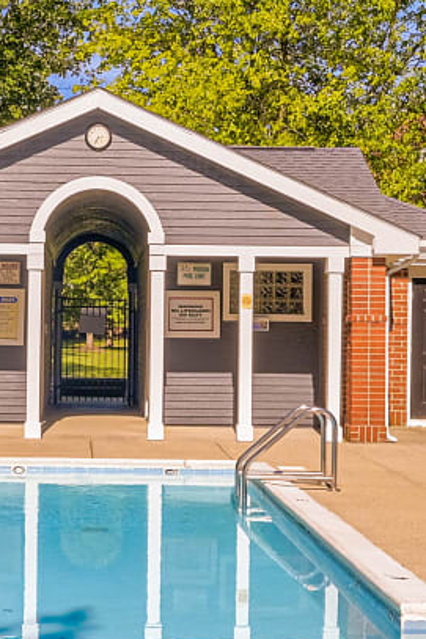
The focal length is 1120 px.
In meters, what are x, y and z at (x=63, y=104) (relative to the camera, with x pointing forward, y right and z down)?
(18.20, -2.44, -3.51)

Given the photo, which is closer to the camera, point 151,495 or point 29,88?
point 151,495

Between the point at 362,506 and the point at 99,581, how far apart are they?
3.44 meters

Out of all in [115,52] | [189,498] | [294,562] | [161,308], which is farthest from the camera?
[115,52]

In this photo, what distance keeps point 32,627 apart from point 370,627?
94.0 inches

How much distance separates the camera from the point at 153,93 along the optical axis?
3135 centimetres

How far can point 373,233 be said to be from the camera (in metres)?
18.5

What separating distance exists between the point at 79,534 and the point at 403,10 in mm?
26058

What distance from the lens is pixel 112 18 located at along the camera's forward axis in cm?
3290

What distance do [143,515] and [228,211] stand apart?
7428mm

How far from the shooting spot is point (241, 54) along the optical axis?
31718 millimetres

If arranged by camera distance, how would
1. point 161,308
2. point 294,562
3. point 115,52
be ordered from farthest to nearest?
point 115,52 → point 161,308 → point 294,562

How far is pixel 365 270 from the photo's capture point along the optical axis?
1882cm

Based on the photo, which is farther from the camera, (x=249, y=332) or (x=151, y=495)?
(x=249, y=332)

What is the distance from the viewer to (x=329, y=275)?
18.6 meters

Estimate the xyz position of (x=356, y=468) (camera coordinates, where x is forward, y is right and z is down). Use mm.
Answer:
(15104, 1884, 1986)

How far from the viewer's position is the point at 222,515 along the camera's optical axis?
1248 centimetres

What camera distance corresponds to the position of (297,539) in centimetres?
1083

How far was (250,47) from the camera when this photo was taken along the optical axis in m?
32.0

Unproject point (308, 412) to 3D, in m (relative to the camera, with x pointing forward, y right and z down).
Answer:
(12.68, 1.06, 1.04)

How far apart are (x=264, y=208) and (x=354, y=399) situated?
3494 mm

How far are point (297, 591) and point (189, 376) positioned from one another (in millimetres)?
11658
